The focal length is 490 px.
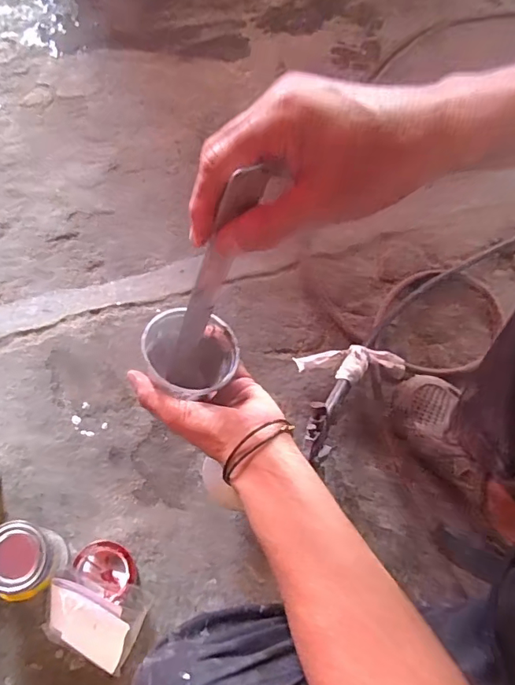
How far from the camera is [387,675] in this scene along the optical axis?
0.901ft

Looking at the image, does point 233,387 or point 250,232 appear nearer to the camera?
point 250,232

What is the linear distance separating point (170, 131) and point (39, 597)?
0.873m

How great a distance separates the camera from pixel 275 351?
0.777m

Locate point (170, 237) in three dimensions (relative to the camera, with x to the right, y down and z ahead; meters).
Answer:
(-0.169, -0.193, 0.905)

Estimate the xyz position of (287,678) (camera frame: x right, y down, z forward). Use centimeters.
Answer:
(1.8, 22.2, 31.4)

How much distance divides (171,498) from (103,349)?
249 millimetres

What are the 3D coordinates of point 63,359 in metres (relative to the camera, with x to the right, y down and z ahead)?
(-0.300, 0.029, 0.703)

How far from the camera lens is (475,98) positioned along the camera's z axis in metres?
0.281

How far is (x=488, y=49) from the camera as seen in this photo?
1315 mm

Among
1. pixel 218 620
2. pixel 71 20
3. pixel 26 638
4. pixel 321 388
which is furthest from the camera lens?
pixel 71 20

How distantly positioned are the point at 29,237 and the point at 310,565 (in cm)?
77.2

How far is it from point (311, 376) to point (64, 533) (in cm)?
42.4

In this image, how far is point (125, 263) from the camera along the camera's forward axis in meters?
0.856

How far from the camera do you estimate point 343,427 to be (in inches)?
29.19

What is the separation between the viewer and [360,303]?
2.774 ft

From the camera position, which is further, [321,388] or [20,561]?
[321,388]

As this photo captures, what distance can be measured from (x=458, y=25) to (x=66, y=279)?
108.6 cm

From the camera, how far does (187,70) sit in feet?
3.564

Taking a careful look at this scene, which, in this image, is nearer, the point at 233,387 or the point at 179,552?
the point at 233,387

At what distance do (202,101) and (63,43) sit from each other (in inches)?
14.45

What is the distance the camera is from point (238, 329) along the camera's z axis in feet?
2.568

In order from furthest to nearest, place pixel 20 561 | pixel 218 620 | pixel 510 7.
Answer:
pixel 510 7 > pixel 20 561 > pixel 218 620
